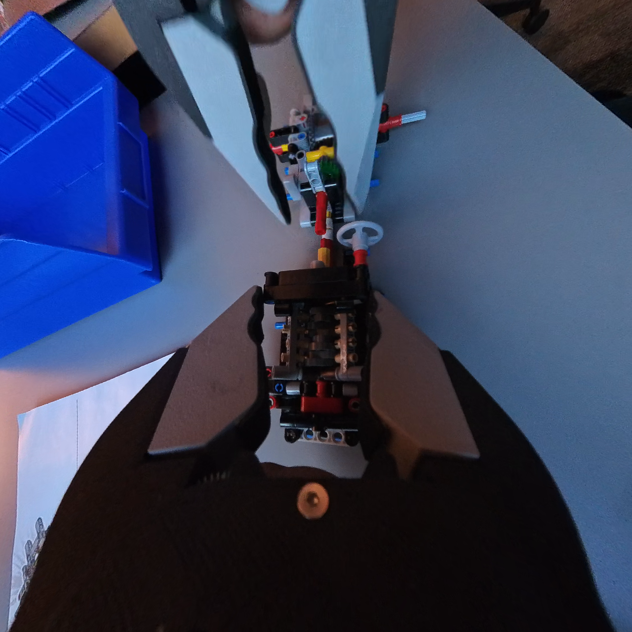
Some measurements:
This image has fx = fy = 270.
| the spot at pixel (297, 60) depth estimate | 25 cm |
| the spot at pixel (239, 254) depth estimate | 22 cm |
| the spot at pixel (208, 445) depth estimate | 6 cm |
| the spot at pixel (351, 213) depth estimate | 18 cm |
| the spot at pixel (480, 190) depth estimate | 17 cm |
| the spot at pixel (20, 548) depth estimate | 21 cm |
